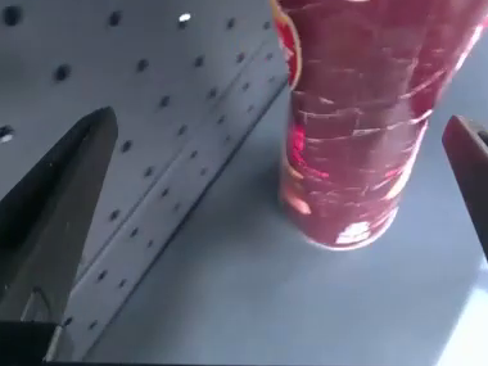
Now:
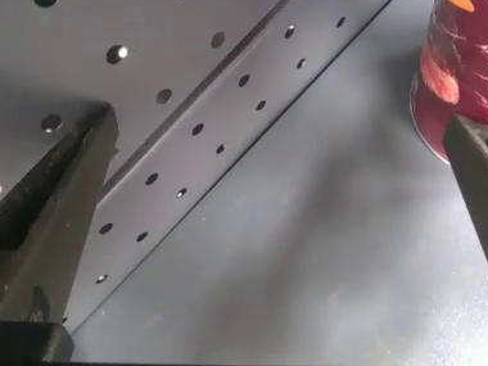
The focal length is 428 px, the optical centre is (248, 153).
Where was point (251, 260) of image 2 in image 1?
[184, 324]
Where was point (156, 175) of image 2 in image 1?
[105, 271]
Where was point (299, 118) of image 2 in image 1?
[206, 211]
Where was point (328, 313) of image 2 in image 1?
[245, 351]
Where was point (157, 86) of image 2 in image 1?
[112, 208]
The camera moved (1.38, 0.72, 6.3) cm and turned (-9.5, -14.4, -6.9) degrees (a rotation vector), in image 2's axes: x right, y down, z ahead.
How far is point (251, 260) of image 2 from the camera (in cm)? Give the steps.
Match in image 1: (184, 324)
Lens distortion: small
Without the rotation = (184, 324) rotated by (9.5, 14.4, 6.9) degrees = (278, 243)
Disparity in x = 278 - 251 = 27 px
Pixels from centre = 278 - 248 = 30 px
Depth = (focal length · move right - pixels from centre · move ahead) / disparity = (428 · 1.38 - 30 · 6.3) / 27 = (590.64 - 189) / 27 = 401.64 / 27 = 14.9 cm
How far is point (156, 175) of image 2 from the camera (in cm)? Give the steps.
Match in image 1: (105, 271)
Lens distortion: small
Without the rotation = (105, 271) rotated by (9.5, 14.4, 6.9) degrees = (212, 183)
Disparity in x = 212 - 156 = 56 px
Pixels from centre = 212 - 248 = -36 px
Depth = (focal length · move right - pixels from centre · move ahead) / disparity = (428 · 1.38 - (-36) · 6.3) / 56 = (590.64 - (-226.8)) / 56 = 817.44 / 56 = 14.6 cm
